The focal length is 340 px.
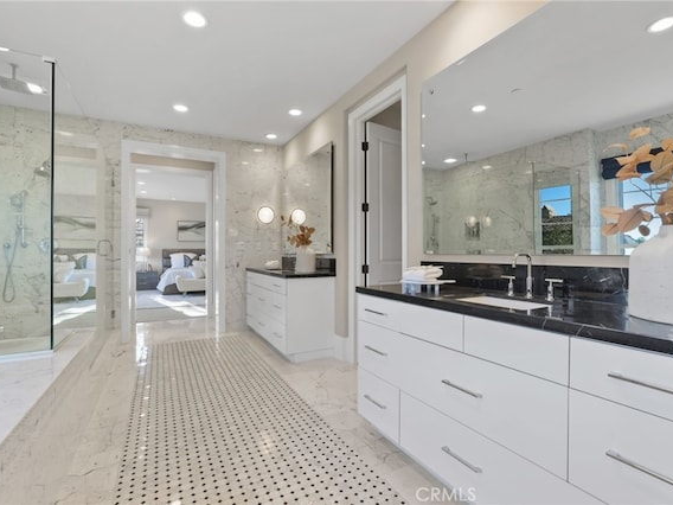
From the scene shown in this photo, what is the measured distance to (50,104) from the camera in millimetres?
2787

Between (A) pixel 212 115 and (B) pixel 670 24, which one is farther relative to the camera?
(A) pixel 212 115

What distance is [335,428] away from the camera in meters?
2.07

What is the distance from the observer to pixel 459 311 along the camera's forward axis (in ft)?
4.41

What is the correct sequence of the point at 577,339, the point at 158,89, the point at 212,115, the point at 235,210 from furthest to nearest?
the point at 235,210 > the point at 212,115 > the point at 158,89 > the point at 577,339

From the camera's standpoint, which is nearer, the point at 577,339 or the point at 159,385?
the point at 577,339

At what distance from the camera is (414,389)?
5.16ft

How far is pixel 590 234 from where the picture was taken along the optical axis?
1.50m

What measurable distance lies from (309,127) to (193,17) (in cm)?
200

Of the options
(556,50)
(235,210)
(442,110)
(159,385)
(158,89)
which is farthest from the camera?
(235,210)

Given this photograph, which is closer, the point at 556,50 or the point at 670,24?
the point at 670,24

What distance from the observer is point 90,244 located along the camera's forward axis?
3671 millimetres

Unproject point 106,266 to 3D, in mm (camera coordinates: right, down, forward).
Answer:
(-2747, 162, 4117)

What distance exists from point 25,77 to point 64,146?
72 cm

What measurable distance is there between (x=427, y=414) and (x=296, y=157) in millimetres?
3759

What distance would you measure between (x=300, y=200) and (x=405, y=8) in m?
2.58

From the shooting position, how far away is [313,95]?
3371mm

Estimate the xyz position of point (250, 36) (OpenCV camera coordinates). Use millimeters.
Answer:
(-612, -1549, 2438)

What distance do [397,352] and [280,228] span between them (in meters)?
3.64

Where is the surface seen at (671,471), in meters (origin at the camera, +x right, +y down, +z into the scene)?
(0.79, 0.52, 0.78)

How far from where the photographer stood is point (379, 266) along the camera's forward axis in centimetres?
333

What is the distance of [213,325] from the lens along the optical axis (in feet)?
16.4

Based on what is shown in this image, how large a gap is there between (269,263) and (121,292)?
1.78m
